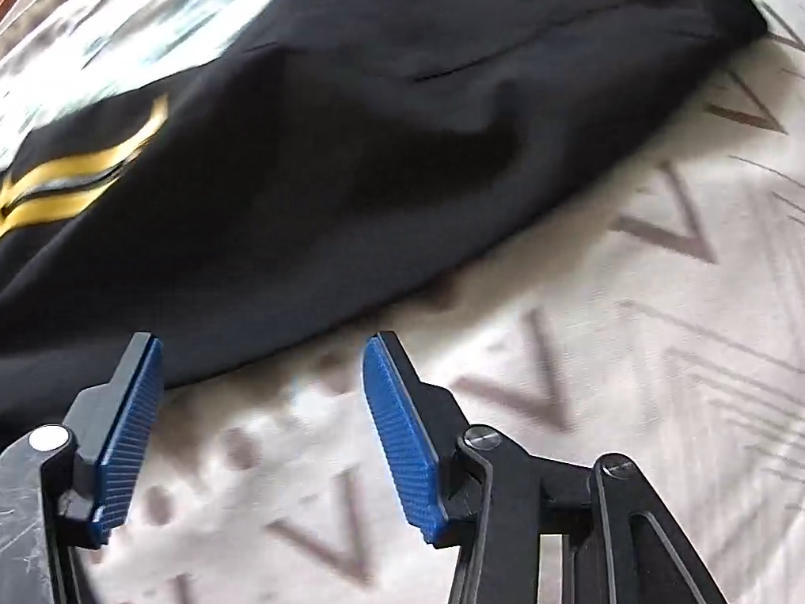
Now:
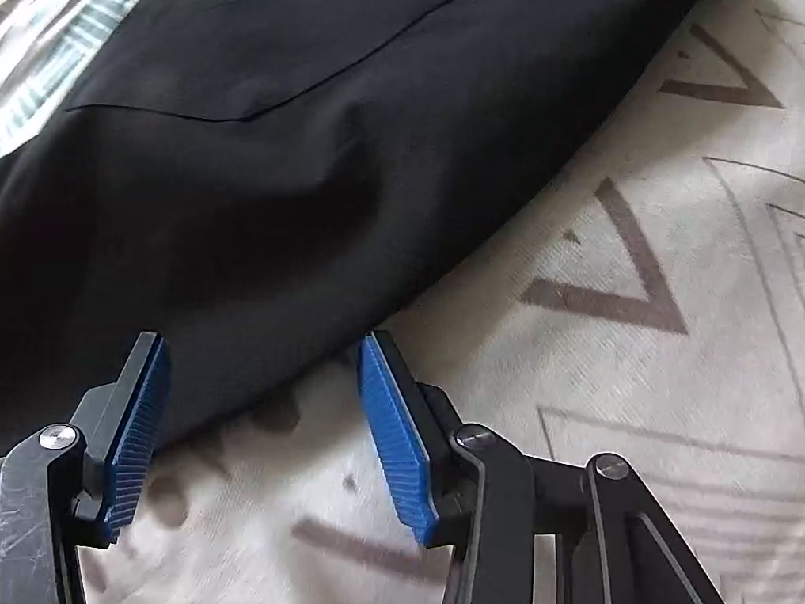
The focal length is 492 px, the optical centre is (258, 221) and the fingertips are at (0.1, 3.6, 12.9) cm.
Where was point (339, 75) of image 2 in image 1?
[489, 59]
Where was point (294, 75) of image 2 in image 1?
[453, 54]
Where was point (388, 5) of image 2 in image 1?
[517, 16]
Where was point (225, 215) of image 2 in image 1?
[402, 145]
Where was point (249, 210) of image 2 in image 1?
[422, 144]
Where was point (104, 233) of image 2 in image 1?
[283, 151]
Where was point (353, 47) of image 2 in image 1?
[498, 41]
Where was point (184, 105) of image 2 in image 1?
[361, 62]
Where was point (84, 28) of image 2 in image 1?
out of view
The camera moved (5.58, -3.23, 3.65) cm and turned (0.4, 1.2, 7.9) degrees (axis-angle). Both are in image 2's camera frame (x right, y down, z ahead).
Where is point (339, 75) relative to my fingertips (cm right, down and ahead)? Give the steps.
Match in image 1: (489, 59)
Lens distortion: too large to triangulate
Depth ≈ 14.8 cm
Right of the camera ≈ 2.6 cm
Down from the camera ≈ -4.6 cm
Offset = (right, down, depth) − fingertips = (2.6, -4.6, 14.8) − (0.1, 3.6, 12.9) = (2.5, -8.2, 1.9) cm
Would the fingertips close on that exact spot? no
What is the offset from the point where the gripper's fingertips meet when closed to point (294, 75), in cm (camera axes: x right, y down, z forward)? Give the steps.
Match in image 1: (453, 54)
Lens distortion: too large to triangulate
Depth ≈ 15.5 cm
Right of the camera = (x − centre x) × depth / focal length = (294 − 258) × 15.5 / 492 = 1.1 cm
Down from the camera = (y − centre y) × depth / focal length = (75 − 221) × 15.5 / 492 = -4.6 cm
Offset = (right, down, depth) − fingertips = (1.1, -4.6, 15.5) − (0.1, 3.6, 12.9) = (1.0, -8.2, 2.6) cm
Would the fingertips close on that exact spot? no
